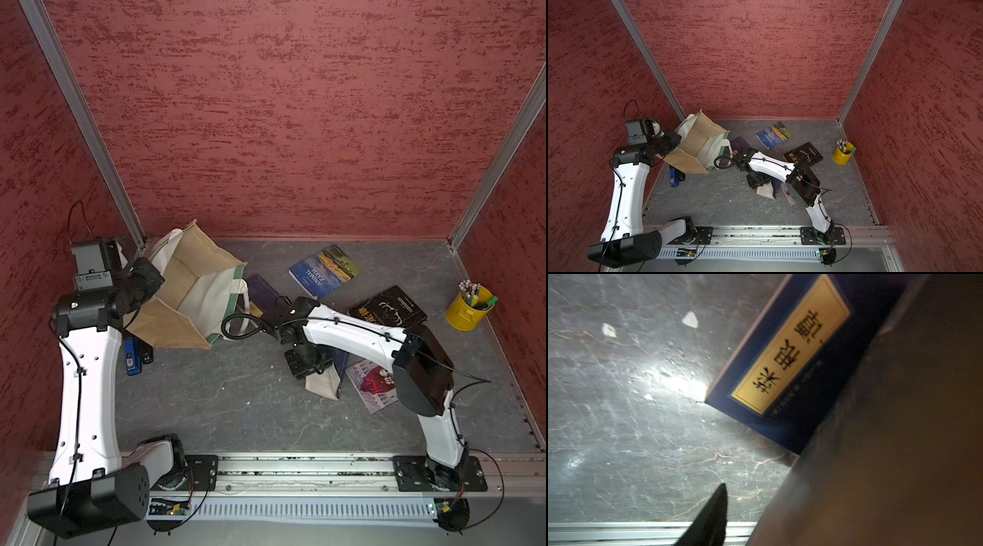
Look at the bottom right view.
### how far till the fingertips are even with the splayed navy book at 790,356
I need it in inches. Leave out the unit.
1.8

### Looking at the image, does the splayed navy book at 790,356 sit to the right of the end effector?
yes

